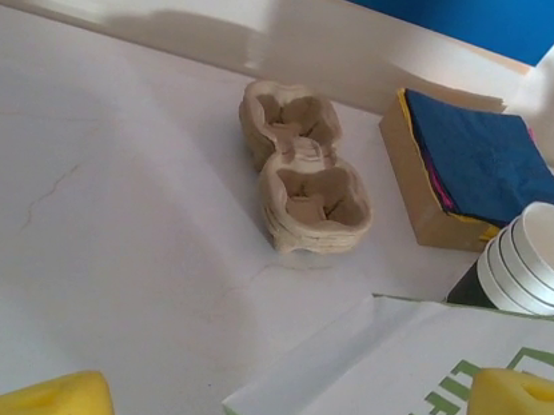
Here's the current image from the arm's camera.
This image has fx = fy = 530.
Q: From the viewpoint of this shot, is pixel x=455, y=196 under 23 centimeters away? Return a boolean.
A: false
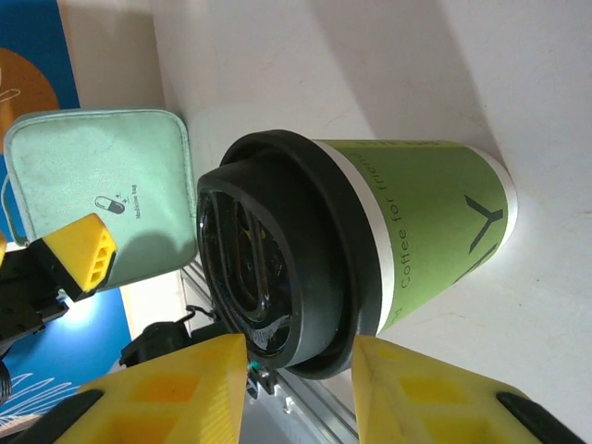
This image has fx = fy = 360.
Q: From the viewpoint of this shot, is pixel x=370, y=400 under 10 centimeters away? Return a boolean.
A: true
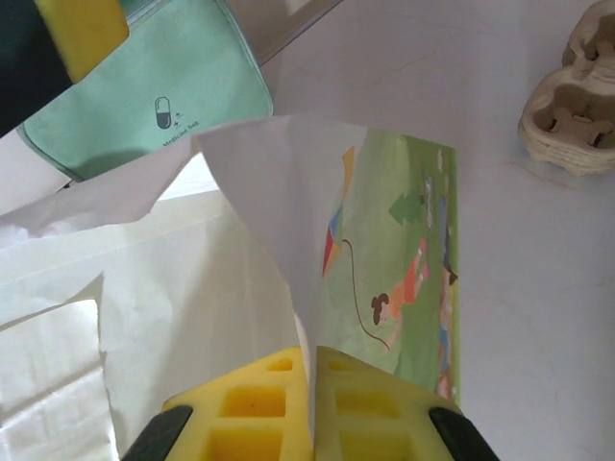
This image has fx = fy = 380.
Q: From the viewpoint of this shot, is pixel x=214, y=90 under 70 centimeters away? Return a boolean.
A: true
